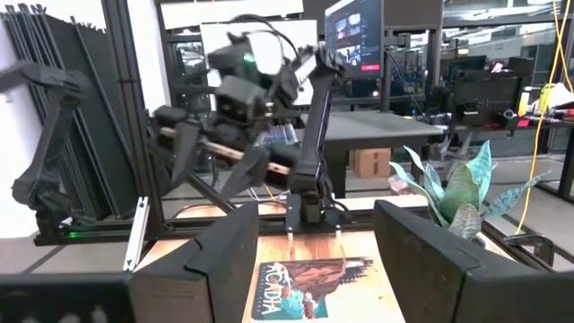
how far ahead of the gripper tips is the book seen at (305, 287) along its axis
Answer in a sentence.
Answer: For the fingertips to be even with the book seen at (305, 287), the arm must advance 27.7 centimetres.
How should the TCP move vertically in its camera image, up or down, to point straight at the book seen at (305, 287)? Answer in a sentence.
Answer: To face the book seen at (305, 287) head-on, the arm should shift in its camera frame down.
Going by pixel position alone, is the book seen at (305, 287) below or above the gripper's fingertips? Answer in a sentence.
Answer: The book seen at (305, 287) appears below the gripper's fingertips in the shot.
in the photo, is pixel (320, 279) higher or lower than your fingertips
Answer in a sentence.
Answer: In the photo, pixel (320, 279) appears lower than the fingertips.
